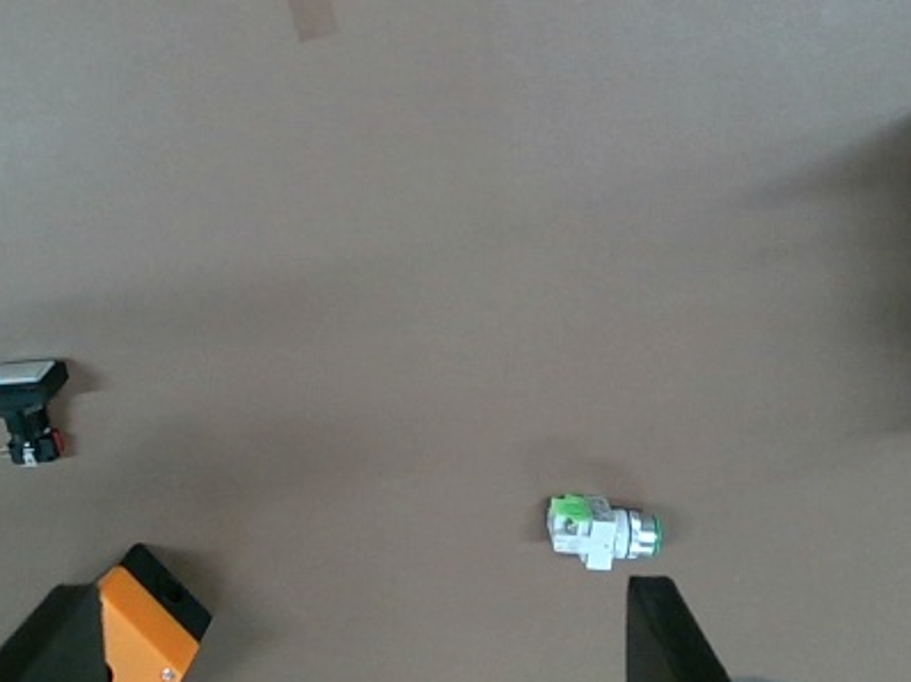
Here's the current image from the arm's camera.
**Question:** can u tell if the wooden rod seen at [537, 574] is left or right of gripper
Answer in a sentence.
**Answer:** This image doesn't seem to have a wooden rod in it.

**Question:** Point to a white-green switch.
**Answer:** [603, 529]

